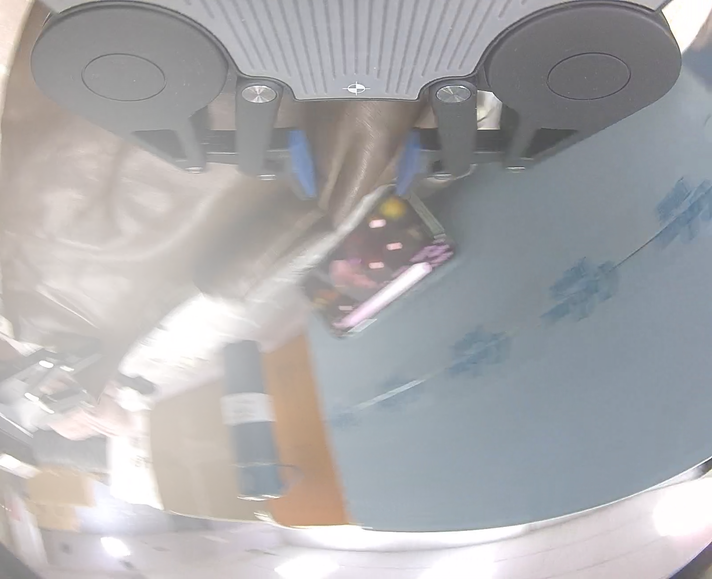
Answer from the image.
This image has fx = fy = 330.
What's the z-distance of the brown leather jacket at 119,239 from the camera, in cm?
19.0 cm
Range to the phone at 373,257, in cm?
27.2 cm
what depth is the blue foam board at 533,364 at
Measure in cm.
18.1 cm
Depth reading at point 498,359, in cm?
20.2 cm
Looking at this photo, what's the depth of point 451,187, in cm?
24.8 cm
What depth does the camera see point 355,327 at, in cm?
31.3 cm
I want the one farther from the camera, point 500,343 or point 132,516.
point 132,516
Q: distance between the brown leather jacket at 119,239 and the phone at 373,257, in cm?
19.9 cm
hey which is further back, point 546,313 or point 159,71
point 546,313
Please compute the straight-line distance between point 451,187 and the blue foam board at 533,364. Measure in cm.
14.6 cm
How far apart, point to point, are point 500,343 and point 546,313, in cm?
3.8 cm
